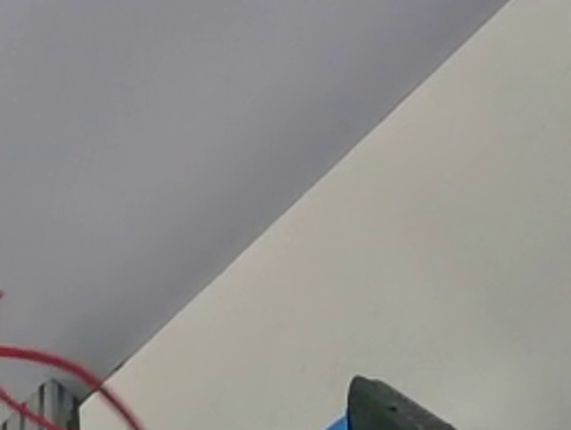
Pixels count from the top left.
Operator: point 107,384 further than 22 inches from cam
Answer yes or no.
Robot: Yes
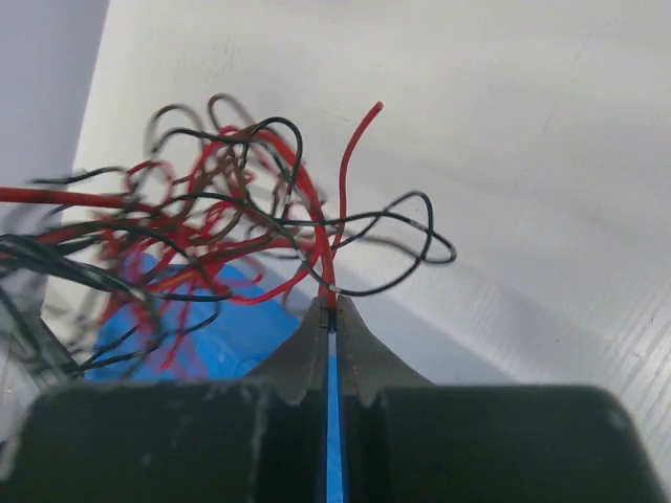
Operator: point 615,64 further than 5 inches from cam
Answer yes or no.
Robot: Yes
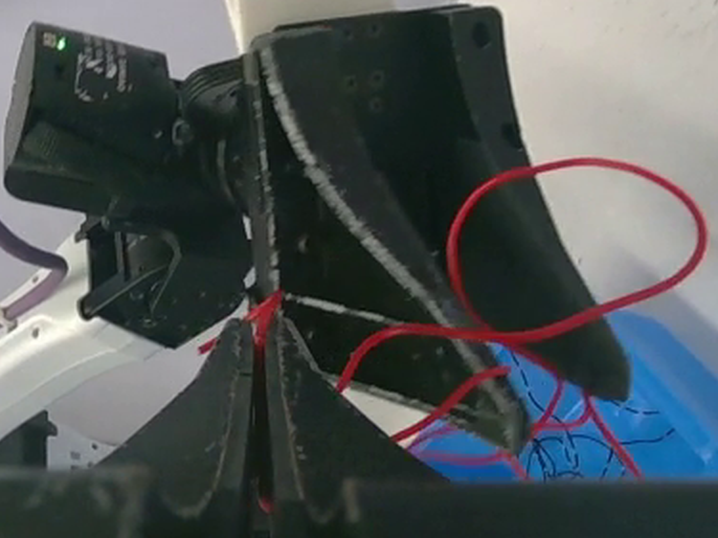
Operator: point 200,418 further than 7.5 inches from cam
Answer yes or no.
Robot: No
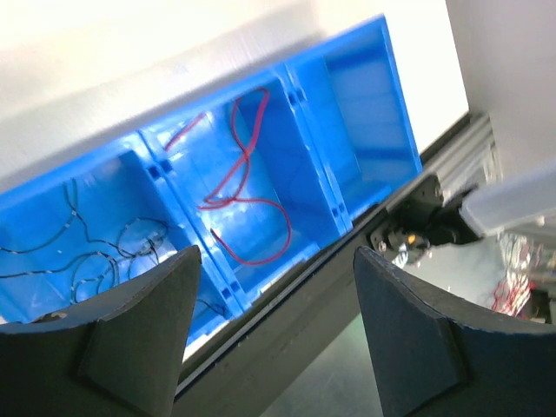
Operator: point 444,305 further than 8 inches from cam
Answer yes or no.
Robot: No
